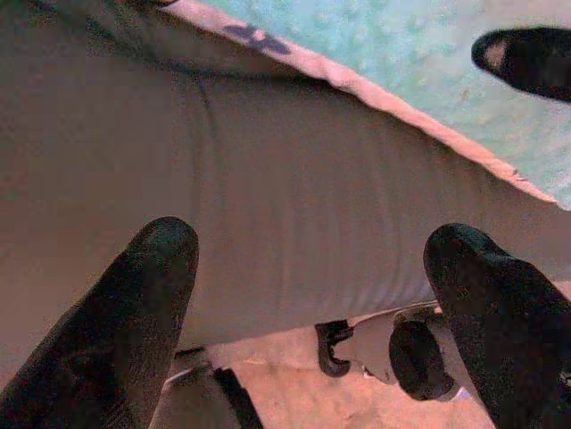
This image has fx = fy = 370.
**Tell me the distance between the point at (550,155) and the point at (245,350). Measure in centimeters.**
60.8 centimetres

**Report the point-to-point distance between the point at (177,272) and the point at (265,388). Measure in centimeters.**
70.5 centimetres

**What distance is the point at (141,374) from the camera at in centimeters?**
6.7 centimetres

**Report the depth value at the point at (245,350). Measure in centimeters.**
70.9 centimetres

**Distance of the point at (550,155) from the lens in centimeters?**
26.5 centimetres

**Depth reading at the point at (265,388) in centimeters?**
71.2 centimetres

